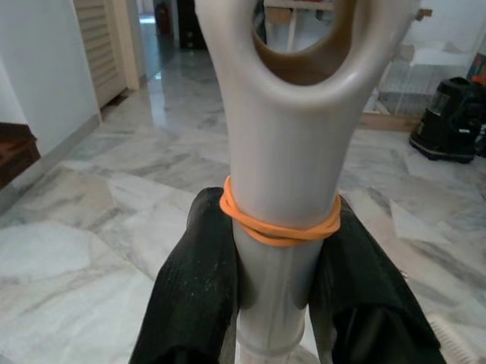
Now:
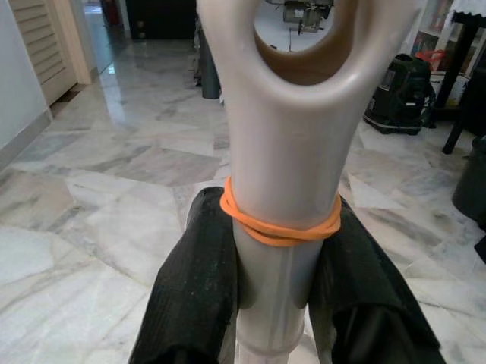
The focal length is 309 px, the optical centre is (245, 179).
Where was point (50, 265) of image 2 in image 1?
[87, 264]
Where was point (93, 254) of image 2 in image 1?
[127, 258]
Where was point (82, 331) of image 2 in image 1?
[110, 334]
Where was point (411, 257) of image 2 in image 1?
[457, 299]
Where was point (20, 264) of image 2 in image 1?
[60, 259]
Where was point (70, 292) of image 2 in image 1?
[102, 293]
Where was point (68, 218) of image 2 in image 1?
[107, 219]
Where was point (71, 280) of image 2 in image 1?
[105, 282]
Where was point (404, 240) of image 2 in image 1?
[449, 278]
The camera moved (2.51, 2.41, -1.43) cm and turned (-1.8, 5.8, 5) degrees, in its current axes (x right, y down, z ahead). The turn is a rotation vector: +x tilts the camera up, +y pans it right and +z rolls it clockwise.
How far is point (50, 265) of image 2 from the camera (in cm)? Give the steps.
Same point in image 1: (87, 264)
Lens distortion: small
With the camera's turn undone = (87, 264) rotated by (1.8, -5.8, -5) degrees = (55, 274)
Disparity in y = 274 - 265 = 9 px, too small to triangulate
Depth ≈ 100.8 cm
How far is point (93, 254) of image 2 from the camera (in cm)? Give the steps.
Same point in image 1: (127, 258)
Lens distortion: small
With the camera's turn undone = (127, 258) rotated by (1.8, -5.8, -5) degrees = (98, 263)
Disparity in y = 263 - 254 = 9 px, too small to triangulate
Depth ≈ 104.9 cm
